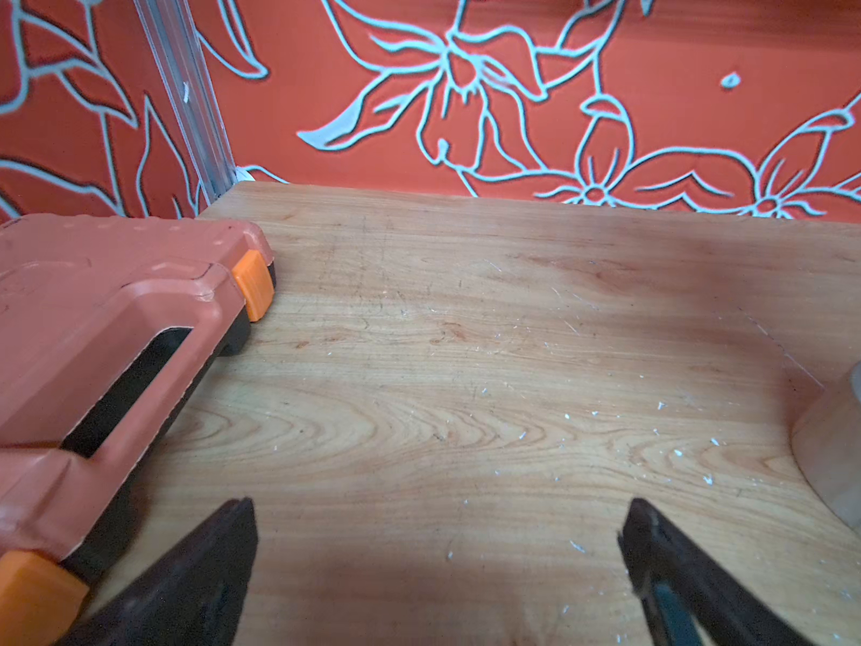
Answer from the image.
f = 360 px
the orange toolbox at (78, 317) left or right of hand: Left.
fingertip plane to the orange toolbox: 10.7 centimetres.
